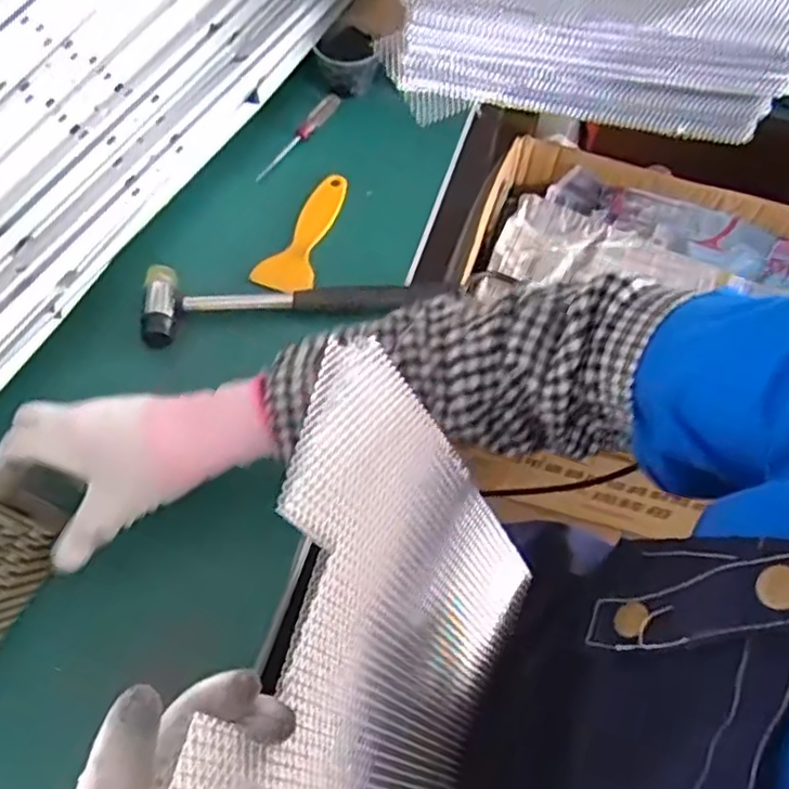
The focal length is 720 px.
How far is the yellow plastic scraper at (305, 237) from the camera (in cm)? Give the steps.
Endpoints: (347, 179), (264, 287)
Actual size ≈ 11.7 cm
Size in pixels = √((347 − 264)² + (287 − 179)²) = 136 px
Distance from the camera = focal length × actual size ÷ size in pixels = 720 × 11.7 ÷ 136 = 61.9 cm
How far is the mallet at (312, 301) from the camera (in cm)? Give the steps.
Endpoints: (148, 269), (448, 291)
Actual size ≈ 24.0 cm
Size in pixels = √((448 − 148)² + (291 − 269)²) = 301 px
Distance from the camera = focal length × actual size ÷ size in pixels = 720 × 24.0 ÷ 301 = 57.4 cm
